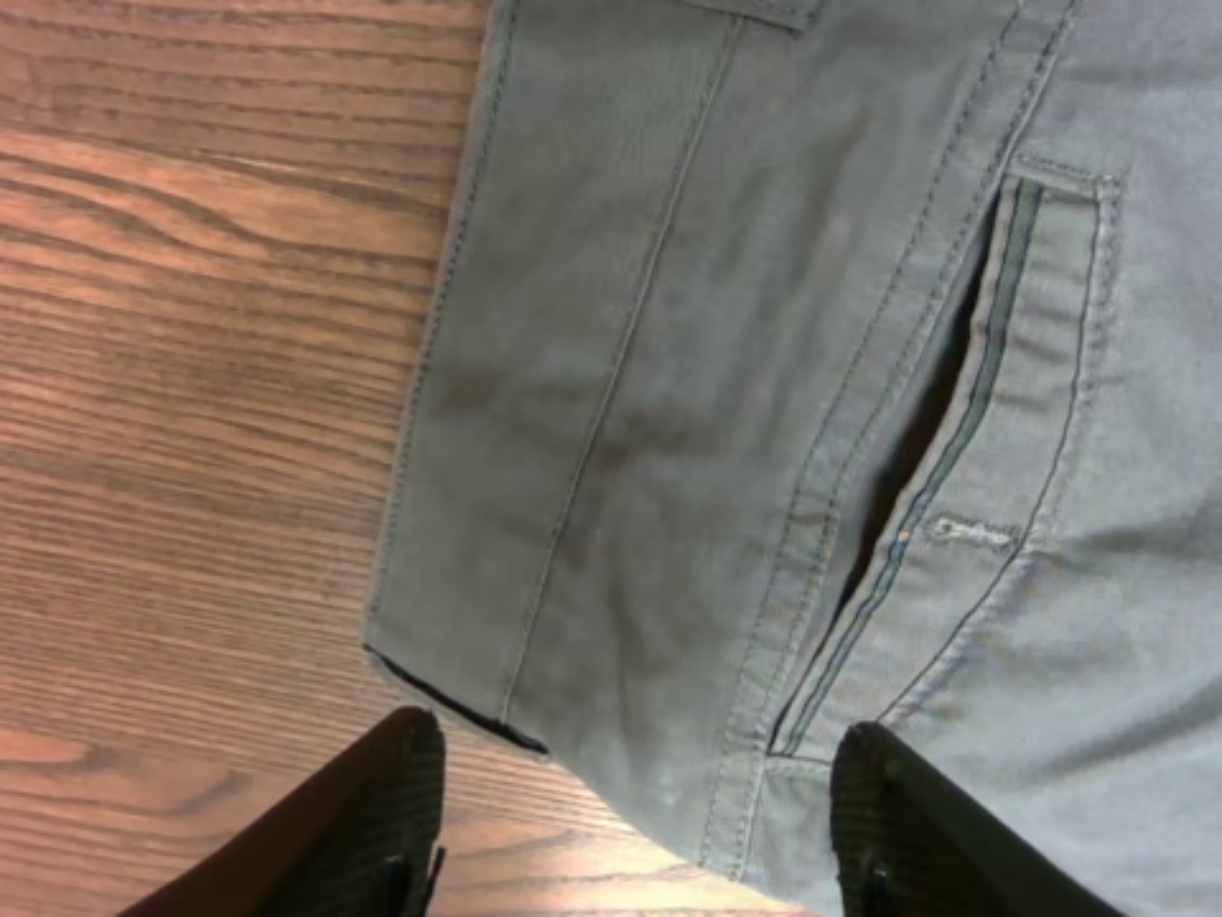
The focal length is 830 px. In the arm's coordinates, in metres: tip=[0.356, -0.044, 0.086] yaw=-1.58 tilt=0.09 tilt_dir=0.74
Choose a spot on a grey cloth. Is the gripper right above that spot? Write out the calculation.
Grey cloth: at (1108, 194)
Where the gripper would land: (667, 457)
Gap right in the picture ≈ 0.081 m
Gap up in the picture ≈ 0.056 m
Picture right, in the arm's axes = (cos(yaw), sin(yaw)) = (cos(-1.58), sin(-1.58)) = (-0.009, -1.000)
Picture up, in the arm's axes = (-sin(yaw), cos(yaw)) = (1.000, -0.009)
Move = gap right × picture right + gap up × picture up = 0.081 × (-0.009, -1.000) + 0.056 × (1.000, -0.009) = (0.055, -0.082) m
New position = tip + move = (0.356, -0.044) + (0.055, -0.082) = (0.411, -0.126) m
Distance to move = √(0.055² + (-0.082)²) = 0.099 m
Lined up (within 0.02 m)? 0.099 ≥ 0.02, so no
